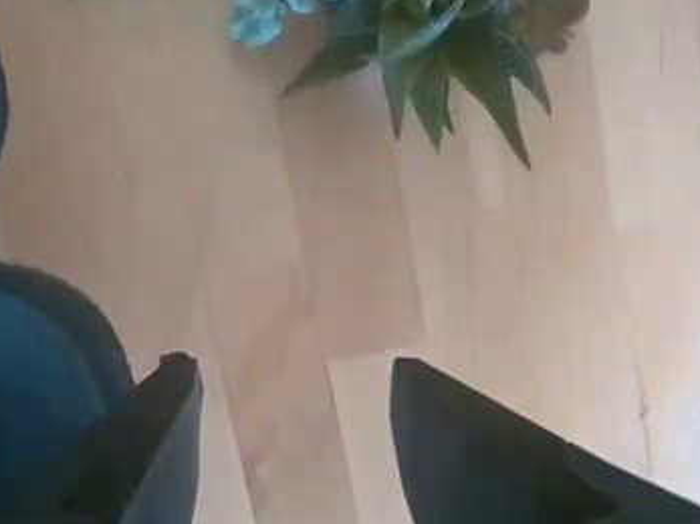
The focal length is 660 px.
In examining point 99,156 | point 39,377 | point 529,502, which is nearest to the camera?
point 529,502

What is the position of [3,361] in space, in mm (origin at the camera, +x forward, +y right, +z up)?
(107, -61, -18)

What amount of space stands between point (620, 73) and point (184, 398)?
0.291 m

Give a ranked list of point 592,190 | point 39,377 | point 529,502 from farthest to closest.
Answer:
point 592,190, point 39,377, point 529,502

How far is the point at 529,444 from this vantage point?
0.076 meters

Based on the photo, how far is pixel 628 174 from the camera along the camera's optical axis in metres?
0.323

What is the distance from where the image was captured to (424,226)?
0.306 m

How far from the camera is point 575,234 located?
12.62 inches

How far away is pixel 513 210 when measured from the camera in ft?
1.029

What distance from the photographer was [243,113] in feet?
0.936

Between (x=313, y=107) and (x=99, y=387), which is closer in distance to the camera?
(x=99, y=387)

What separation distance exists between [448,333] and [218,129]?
139mm

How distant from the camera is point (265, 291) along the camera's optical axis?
0.963ft

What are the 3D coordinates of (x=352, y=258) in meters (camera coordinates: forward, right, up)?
(0.300, 0.000, 0.001)

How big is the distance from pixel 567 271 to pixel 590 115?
0.230ft

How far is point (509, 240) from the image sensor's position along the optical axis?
31.5 centimetres

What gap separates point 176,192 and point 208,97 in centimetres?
4.3

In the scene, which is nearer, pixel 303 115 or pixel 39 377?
pixel 39 377

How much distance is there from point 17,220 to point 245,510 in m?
0.170

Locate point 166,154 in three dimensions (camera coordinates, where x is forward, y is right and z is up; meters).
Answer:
(0.280, -0.080, 0.047)

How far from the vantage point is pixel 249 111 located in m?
0.286

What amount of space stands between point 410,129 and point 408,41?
0.105 metres

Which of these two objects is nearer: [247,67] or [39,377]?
[39,377]
